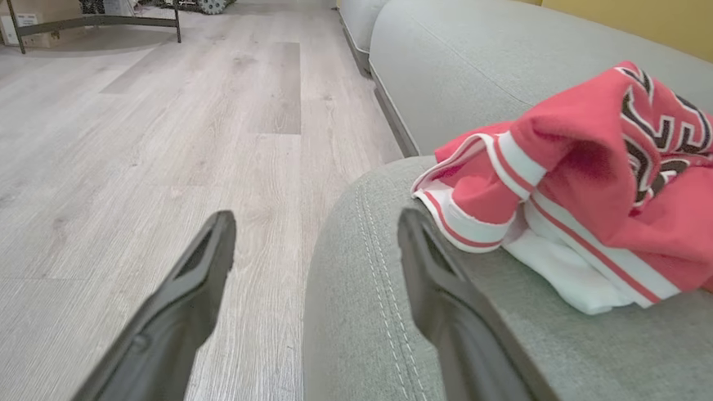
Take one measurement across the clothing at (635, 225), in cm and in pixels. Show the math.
Actual span ≈ 12.5 cm
Edges: (591, 313), (696, 107)
Span in the image = √((696 - 591)² + (313 - 107)²) = 231 px
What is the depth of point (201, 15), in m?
2.919
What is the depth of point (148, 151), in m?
1.133
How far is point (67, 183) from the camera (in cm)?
97.4
